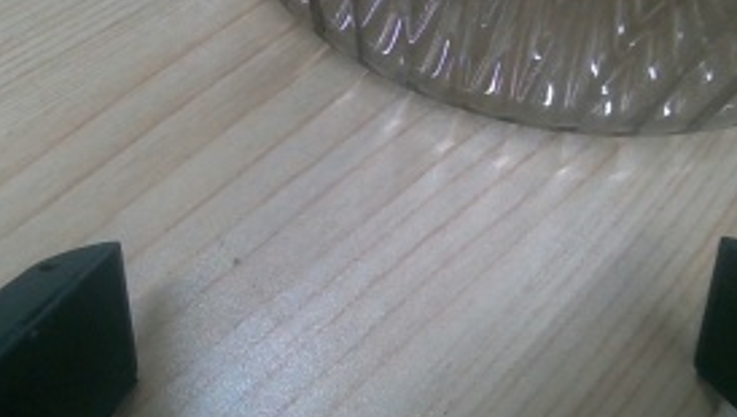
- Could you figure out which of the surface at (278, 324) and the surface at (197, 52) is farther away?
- the surface at (197, 52)
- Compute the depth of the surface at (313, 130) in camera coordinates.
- 11.7 cm
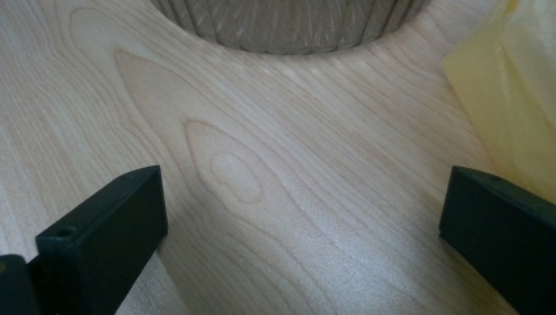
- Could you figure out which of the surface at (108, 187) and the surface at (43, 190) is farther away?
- the surface at (43, 190)
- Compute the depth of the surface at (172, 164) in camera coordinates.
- 10.9 cm
